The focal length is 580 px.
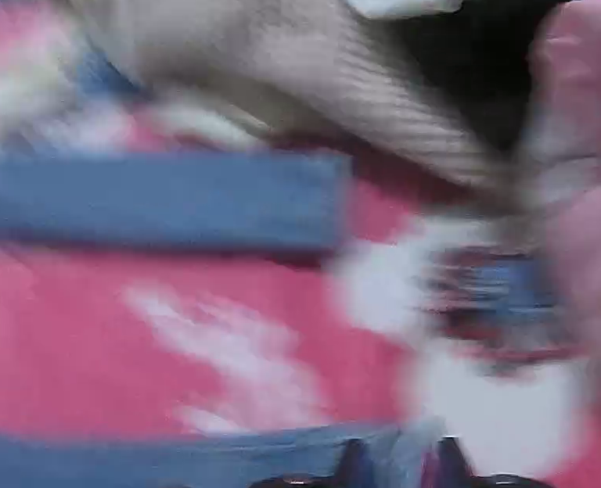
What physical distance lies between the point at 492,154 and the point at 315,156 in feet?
0.416

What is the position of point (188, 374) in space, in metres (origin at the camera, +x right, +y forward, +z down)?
(-0.057, 0.282, 0.063)

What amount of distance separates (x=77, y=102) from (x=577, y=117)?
0.502 metres

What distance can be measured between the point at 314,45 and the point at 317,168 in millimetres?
97

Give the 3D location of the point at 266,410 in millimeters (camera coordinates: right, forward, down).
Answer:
(-17, 261, 76)

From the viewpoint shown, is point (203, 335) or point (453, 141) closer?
point (203, 335)

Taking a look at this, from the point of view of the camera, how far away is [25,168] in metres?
0.473

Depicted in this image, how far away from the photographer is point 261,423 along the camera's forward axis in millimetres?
255

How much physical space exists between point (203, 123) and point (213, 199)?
109 mm

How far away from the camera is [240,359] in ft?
0.945

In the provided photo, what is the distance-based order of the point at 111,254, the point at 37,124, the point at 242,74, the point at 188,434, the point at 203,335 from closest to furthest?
the point at 188,434, the point at 203,335, the point at 111,254, the point at 242,74, the point at 37,124

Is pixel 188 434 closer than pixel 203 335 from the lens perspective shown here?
Yes

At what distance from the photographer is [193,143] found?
1.565ft

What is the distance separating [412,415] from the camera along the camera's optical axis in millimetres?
252

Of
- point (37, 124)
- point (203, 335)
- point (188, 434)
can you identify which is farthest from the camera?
point (37, 124)

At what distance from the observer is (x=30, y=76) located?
2.068 feet

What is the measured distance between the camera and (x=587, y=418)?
0.783 ft

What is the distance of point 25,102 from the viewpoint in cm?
62.1

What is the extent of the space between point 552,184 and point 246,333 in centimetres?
17.8

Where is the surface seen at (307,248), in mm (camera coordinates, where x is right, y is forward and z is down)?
(4, 347, 3)

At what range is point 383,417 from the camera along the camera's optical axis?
0.252 metres

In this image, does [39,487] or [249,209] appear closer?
[39,487]

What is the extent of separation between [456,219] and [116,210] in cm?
23.2
